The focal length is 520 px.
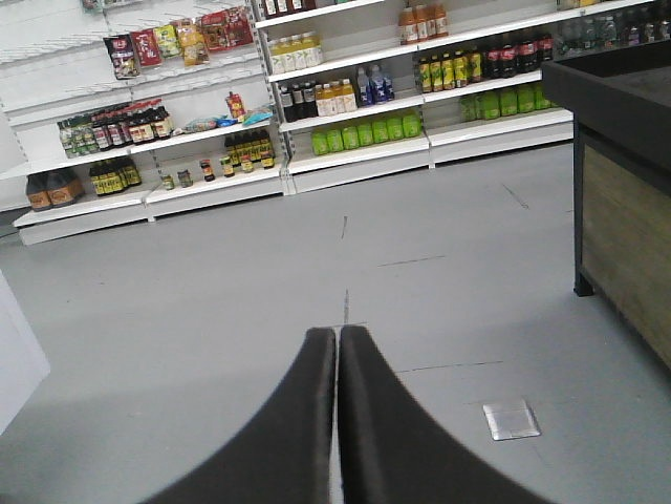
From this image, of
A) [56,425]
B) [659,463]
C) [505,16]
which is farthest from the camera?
[505,16]

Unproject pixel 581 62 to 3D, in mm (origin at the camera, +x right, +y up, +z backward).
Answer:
(700, 491, -1468)

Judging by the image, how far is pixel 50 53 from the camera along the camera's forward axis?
3.357 meters

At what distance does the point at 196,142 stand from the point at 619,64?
2745 millimetres

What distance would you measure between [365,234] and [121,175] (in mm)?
1978

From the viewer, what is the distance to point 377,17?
127.95 inches

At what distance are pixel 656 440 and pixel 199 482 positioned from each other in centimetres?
139.7

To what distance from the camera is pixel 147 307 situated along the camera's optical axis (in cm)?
228.5

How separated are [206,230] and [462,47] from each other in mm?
1932

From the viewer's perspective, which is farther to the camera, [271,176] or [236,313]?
[271,176]

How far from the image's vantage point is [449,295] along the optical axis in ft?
6.124

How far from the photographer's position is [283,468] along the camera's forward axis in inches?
2.56

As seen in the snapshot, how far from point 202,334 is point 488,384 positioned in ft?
3.503

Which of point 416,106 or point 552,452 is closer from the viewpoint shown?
point 552,452

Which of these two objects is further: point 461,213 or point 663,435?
point 461,213

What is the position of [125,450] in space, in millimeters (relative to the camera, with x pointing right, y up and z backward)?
(-584, -604, -1482)

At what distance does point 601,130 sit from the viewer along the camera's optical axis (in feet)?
3.972

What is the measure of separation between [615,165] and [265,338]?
4.009 ft

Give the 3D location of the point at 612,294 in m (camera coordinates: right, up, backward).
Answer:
(0.778, -0.159, -1.449)

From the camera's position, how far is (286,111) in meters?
3.272

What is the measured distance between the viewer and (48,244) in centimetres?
340.8

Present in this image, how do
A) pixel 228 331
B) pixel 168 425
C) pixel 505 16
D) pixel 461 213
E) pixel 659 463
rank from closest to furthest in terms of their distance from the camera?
pixel 659 463 → pixel 168 425 → pixel 228 331 → pixel 461 213 → pixel 505 16

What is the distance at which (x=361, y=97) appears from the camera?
10.539ft
